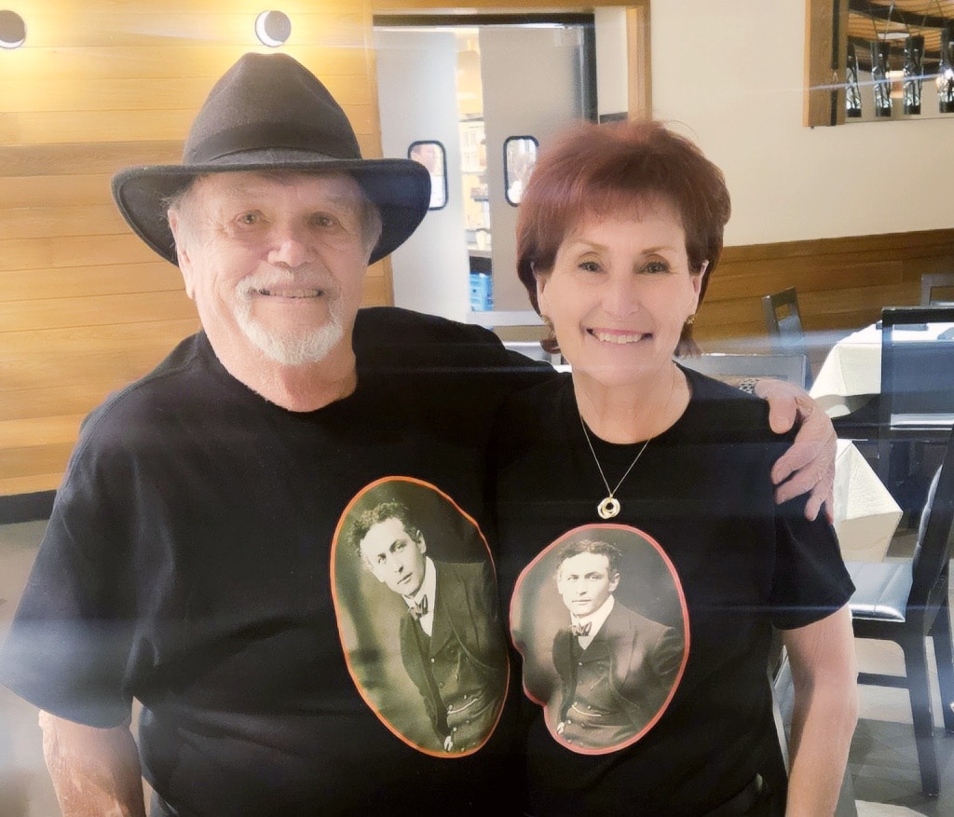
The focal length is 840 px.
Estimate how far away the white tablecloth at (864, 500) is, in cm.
173.0
